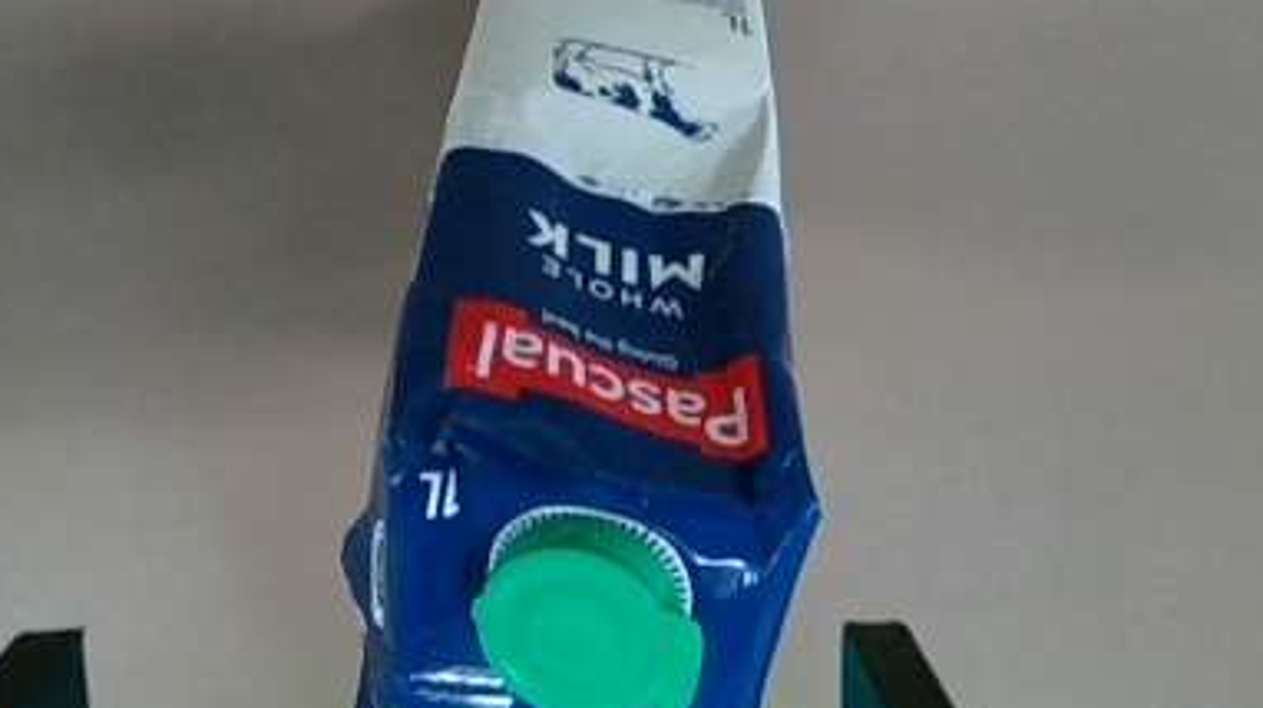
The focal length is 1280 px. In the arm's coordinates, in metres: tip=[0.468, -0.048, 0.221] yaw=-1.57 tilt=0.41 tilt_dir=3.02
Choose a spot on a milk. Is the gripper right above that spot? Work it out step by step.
Milk: at (596, 441)
Where the gripper would land: (490, 431)
Error right in the image ~ 0.016 m
Error up in the image ~ -0.004 m
Image right, in the arm's axes = (cos(yaw), sin(yaw)) = (cos(-1.57), sin(-1.57)) = (0.001, -1.000)
Image up, in the arm's axes = (-sin(yaw), cos(yaw)) = (1.000, 0.001)
Move = error right * image right + error up * image up = 0.016 * (0.001, -1.000) + (-0.004) * (1.000, 0.001) = (-0.004, -0.016) m
New position = tip + move = (0.468, -0.048) + (-0.004, -0.016) = (0.464, -0.064) m
Distance to move = sqrt((-0.004)**2 + (-0.016)**2) = 0.016 m
Lined up (within 0.02 m)? 0.016 < 0.02, so yes
